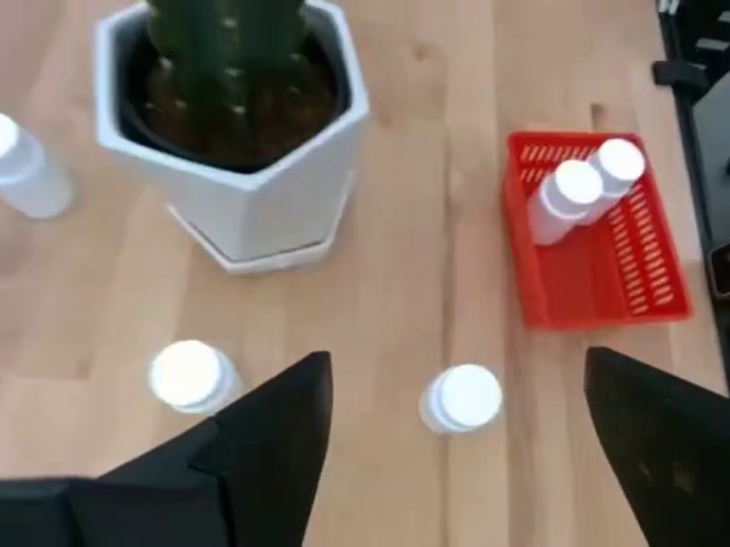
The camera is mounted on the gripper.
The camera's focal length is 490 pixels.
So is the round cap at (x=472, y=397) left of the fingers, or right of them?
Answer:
right
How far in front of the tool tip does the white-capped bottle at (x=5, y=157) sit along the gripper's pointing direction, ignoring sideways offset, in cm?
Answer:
20.0
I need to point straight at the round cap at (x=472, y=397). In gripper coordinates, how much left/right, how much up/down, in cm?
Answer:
2.5 to the right, then 10.5 down
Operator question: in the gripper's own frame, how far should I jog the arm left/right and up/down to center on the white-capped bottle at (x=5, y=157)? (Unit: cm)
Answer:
25.2 to the left, then 2.4 up
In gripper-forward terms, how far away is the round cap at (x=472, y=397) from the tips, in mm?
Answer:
145
